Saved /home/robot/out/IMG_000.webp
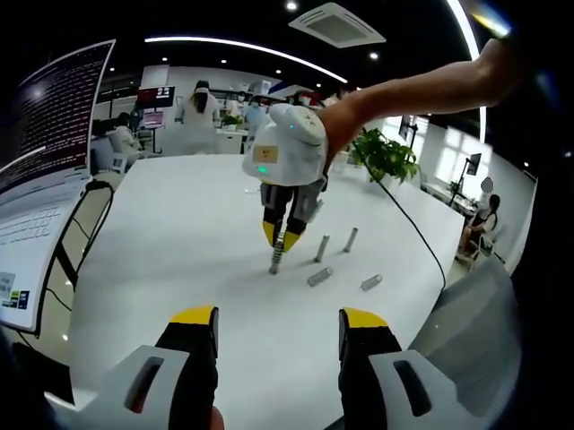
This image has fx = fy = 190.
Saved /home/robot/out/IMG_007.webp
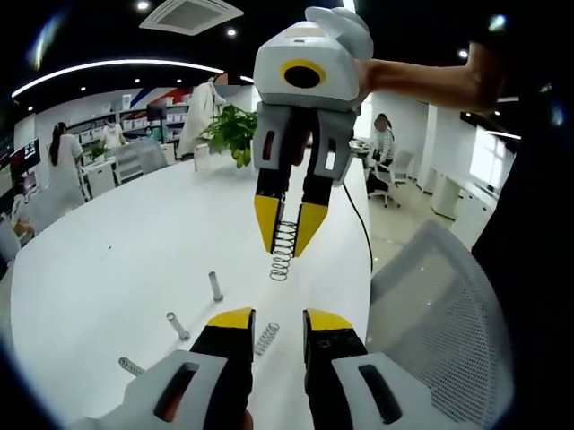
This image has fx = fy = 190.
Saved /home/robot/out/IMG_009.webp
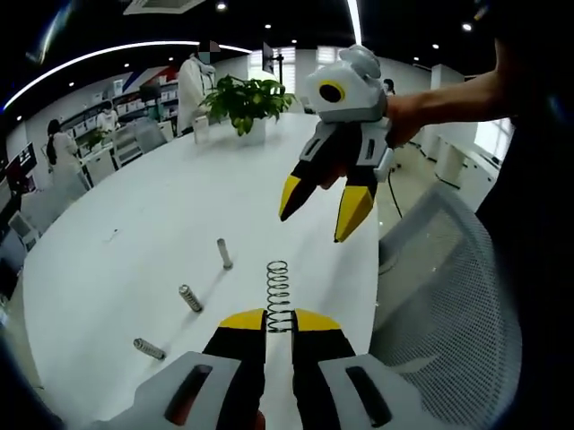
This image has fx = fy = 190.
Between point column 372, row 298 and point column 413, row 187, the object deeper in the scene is point column 413, row 187.
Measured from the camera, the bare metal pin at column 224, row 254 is 27 centimeters away.
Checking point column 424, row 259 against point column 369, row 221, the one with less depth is point column 424, row 259.
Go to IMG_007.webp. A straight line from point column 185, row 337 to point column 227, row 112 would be 82 centimeters long.
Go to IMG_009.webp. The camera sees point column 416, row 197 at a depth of 204 centimeters.
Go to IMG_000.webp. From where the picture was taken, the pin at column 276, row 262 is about 30 centimeters away.
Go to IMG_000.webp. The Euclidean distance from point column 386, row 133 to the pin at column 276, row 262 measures 597 centimeters.
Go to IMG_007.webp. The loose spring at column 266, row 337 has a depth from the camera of 22 centimeters.
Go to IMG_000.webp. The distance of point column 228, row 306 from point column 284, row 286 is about 9 centimeters.
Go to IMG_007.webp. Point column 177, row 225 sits 45 centimeters from the camera.
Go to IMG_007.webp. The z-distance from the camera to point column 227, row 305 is 27 centimeters.
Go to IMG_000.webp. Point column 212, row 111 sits 203 centimeters from the camera.
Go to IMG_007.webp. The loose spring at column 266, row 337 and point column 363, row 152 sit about 306 centimeters from each other.
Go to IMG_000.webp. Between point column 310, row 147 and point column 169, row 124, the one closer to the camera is point column 310, row 147.
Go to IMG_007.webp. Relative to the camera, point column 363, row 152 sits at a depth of 267 centimeters.
